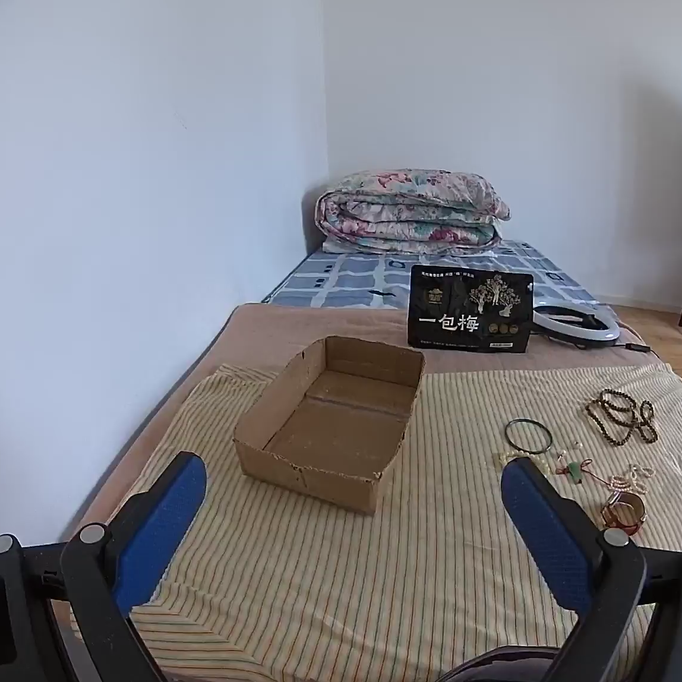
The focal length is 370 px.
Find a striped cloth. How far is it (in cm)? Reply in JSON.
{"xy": [280, 587], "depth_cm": 28.1}
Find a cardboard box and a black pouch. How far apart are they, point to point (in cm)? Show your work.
Cardboard box: at (326, 429), depth ≈ 46.7 cm
Black pouch: at (482, 310), depth ≈ 63.4 cm
Difference across the image ≈ 32.2 cm
Depth difference = 63.4 - 46.7 = 16.7 cm
Straight-line distance = √(difference across the image² + depth difference²) = √(32.2² + 16.7²) = 36.3 cm
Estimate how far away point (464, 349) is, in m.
0.657
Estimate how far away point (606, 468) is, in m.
0.373
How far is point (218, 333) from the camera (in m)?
0.737
